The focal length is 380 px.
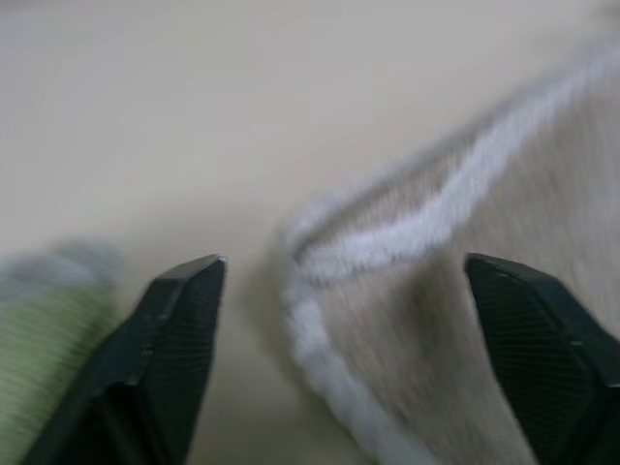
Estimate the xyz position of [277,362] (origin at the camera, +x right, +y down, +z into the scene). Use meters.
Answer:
(-0.009, 0.034, 0.103)

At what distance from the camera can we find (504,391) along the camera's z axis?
0.265 feet

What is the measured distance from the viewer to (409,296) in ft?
0.360

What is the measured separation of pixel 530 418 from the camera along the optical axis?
7.2cm

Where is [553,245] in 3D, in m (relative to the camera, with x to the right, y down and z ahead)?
(0.073, 0.003, 0.114)

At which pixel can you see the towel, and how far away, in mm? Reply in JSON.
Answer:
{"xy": [504, 242], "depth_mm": 116}

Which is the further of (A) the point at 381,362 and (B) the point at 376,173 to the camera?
(B) the point at 376,173

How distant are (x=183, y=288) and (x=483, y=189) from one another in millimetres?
101

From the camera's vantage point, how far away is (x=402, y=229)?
0.398ft

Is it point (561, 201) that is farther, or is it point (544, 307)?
point (561, 201)

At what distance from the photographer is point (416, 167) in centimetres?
13.4

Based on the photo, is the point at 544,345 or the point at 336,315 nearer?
the point at 544,345

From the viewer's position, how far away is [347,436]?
0.306 feet

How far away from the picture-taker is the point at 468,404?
0.308 feet

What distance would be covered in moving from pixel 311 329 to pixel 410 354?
0.027 meters

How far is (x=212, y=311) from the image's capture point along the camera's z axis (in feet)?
0.290

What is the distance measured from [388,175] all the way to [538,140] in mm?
55
